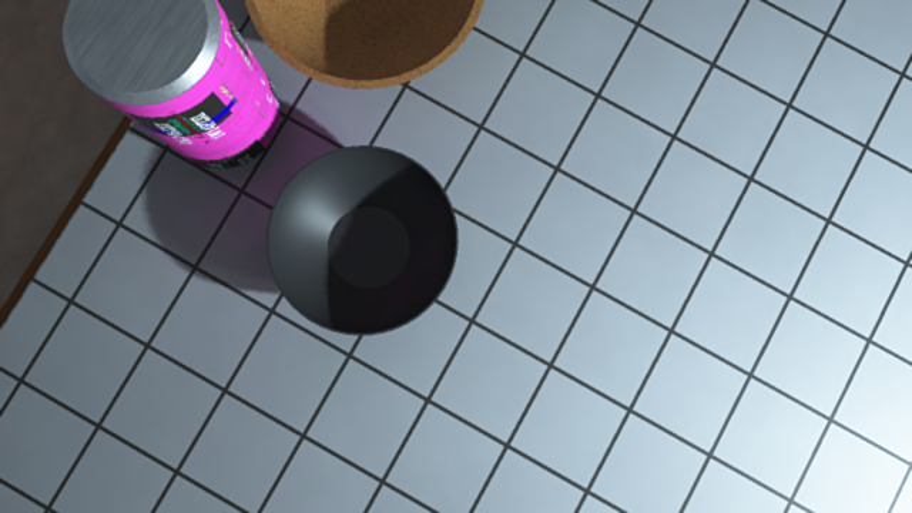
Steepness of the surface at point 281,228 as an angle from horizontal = 59 deg
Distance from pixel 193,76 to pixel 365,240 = 14.0 cm
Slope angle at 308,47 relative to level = 43 deg
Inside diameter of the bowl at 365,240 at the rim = 9.8 cm
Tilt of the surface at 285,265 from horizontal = 56 deg
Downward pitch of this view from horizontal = 83 deg
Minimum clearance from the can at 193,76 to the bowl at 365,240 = 3.2 cm
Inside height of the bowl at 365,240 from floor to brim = 3.1 cm
